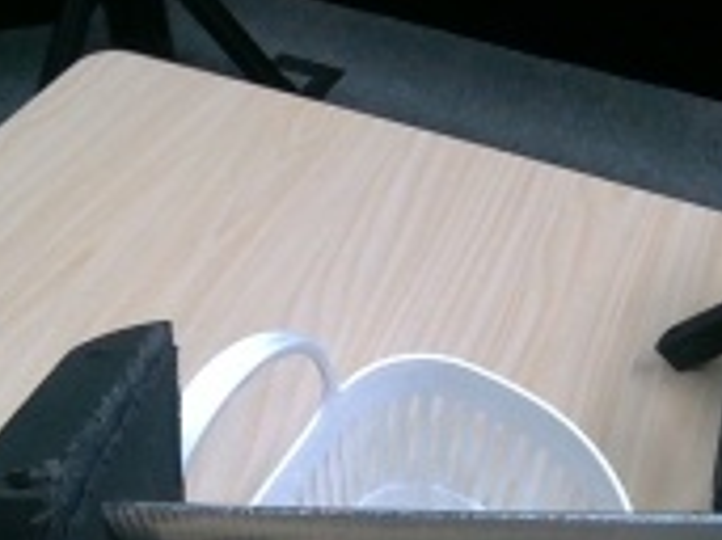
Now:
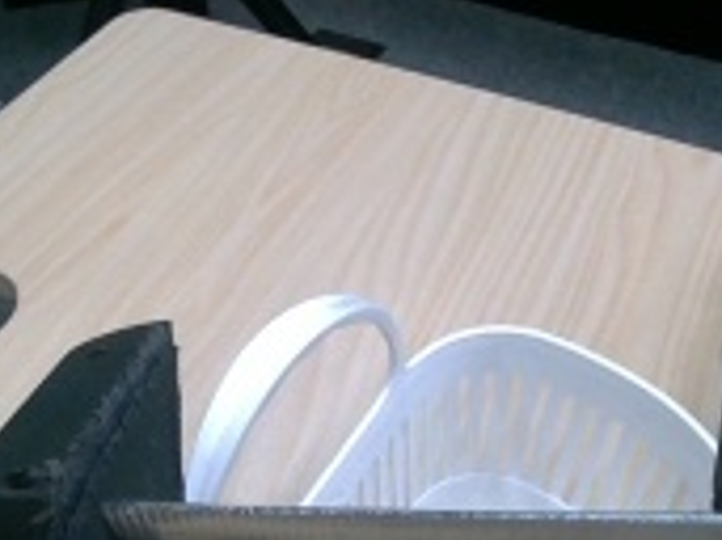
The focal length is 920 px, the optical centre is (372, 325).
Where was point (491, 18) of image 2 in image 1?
[447, 45]
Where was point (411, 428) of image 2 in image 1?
[344, 444]
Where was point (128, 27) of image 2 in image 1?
[92, 69]
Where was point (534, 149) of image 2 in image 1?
[468, 186]
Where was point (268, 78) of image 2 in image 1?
[224, 118]
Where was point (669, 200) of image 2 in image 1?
[590, 233]
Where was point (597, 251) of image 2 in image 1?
[524, 280]
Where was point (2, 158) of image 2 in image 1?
out of view
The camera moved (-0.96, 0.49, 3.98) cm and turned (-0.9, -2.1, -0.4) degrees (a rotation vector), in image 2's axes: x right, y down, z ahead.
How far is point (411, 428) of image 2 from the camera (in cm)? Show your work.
In image 1: (344, 444)
Lens distortion: small
Corrected for the turn = (344, 444) rotated by (0.9, 2.1, 0.4) degrees = (377, 429)
Shift in x = 377 - 411 = -34 px
Pixels from centre = 377 - 372 = 5 px
Depth = (focal length * move right - pixels from centre * move ahead) / shift = (920 * (-0.96) - 5 * 3.98) / (-34) = (-883.2 - 19.9) / (-34) = -903.1 / (-34) = 26.6 cm
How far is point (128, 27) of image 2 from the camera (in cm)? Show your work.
In image 1: (92, 69)
Lens distortion: small
Corrected for the turn = (92, 69) rotated by (0.9, 2.1, 0.4) degrees = (129, 54)
Shift in y = 54 - 27 = 27 px
Pixels from centre = 54 - 325 = -271 px
Depth = (focal length * move down - pixels from centre * move ahead) / shift = (920 * 0.49 - (-271) * 3.98) / 27 = (450.8 - (-1078.58)) / 27 = 1529.38 / 27 = 56.6 cm
